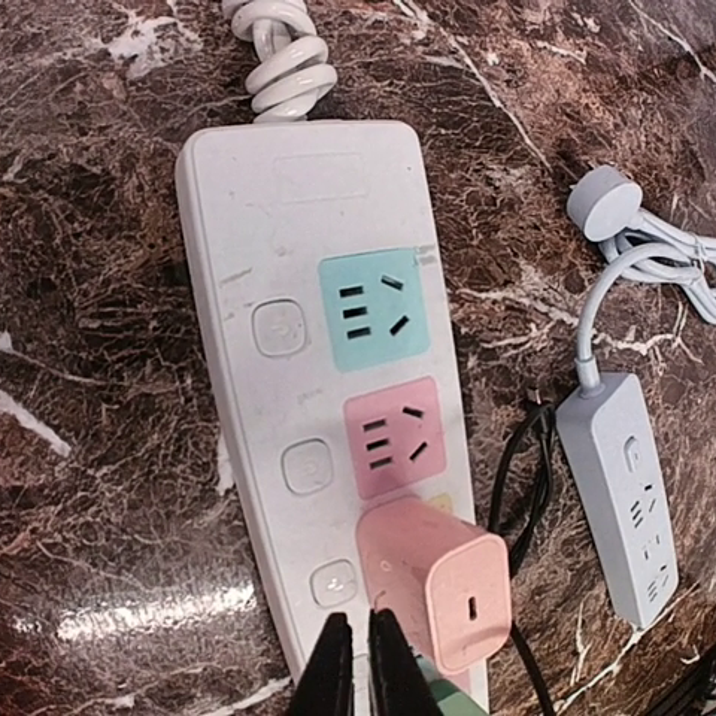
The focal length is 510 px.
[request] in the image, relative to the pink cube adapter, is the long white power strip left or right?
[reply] left
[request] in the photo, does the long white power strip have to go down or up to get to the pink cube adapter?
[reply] down
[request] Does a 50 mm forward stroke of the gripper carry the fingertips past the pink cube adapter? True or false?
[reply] true
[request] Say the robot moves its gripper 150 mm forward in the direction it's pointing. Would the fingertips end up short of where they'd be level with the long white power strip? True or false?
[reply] false
